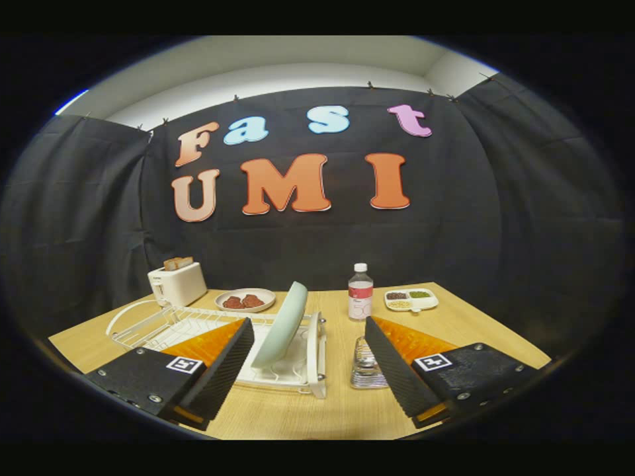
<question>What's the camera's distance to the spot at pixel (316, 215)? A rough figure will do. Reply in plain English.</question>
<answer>The spot at pixel (316, 215) sits about 765 mm away.</answer>
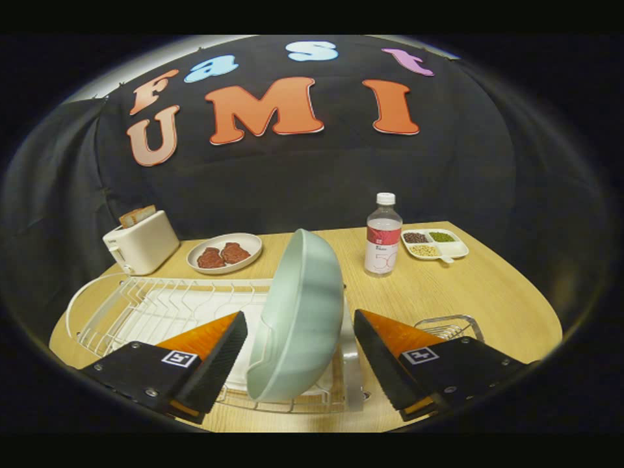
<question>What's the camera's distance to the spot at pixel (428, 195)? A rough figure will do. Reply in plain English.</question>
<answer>The spot at pixel (428, 195) sits about 612 mm away.</answer>
